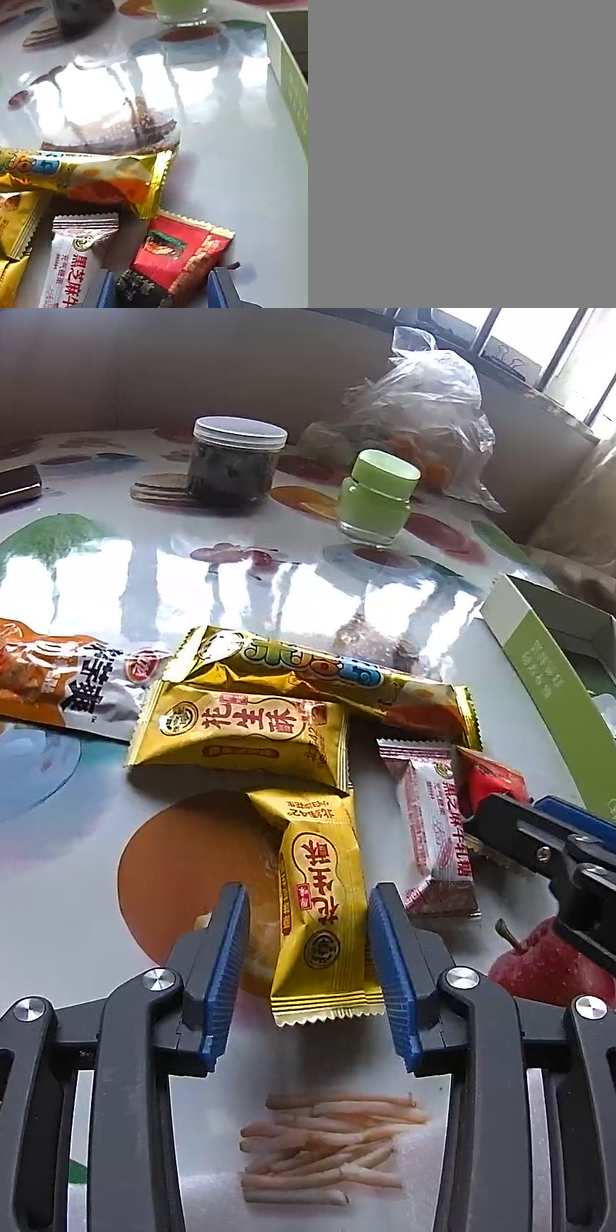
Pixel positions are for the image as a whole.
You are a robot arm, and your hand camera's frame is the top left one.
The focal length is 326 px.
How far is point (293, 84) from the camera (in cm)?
15.1
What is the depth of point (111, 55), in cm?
25.5
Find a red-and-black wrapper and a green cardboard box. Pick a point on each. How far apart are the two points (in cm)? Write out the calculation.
Red-and-black wrapper: pixel (171, 276), depth ~ 12.4 cm
Green cardboard box: pixel (306, 108), depth ~ 13.9 cm
Difference across the image ~ 9.7 cm
Depth difference = 13.9 - 12.4 = 1.5 cm
Total distance = sqrt(difference across the image**2 + depth difference**2) = sqrt(9.7**2 + 1.5**2) = 9.8 cm
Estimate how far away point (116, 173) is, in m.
0.148
